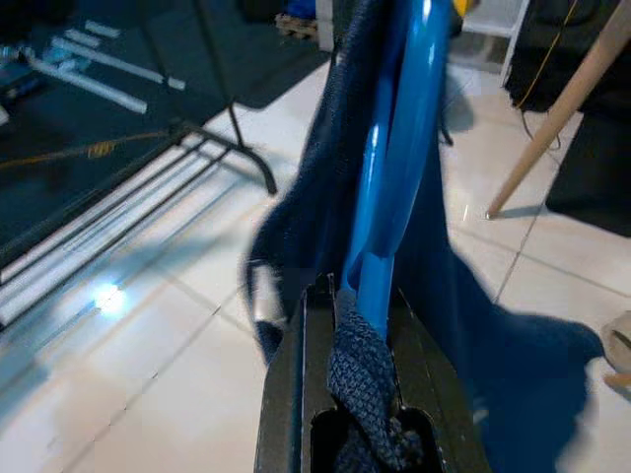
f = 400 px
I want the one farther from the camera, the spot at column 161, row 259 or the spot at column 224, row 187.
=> The spot at column 224, row 187
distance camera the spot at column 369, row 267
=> Around 0.081 metres
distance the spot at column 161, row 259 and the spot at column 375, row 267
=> Around 1.121 metres
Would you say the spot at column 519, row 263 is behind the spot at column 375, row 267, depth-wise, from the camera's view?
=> Yep
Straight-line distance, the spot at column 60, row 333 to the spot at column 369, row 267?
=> Around 1.112 metres
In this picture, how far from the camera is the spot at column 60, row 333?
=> Around 0.966 metres
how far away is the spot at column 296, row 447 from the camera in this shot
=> Around 0.059 metres
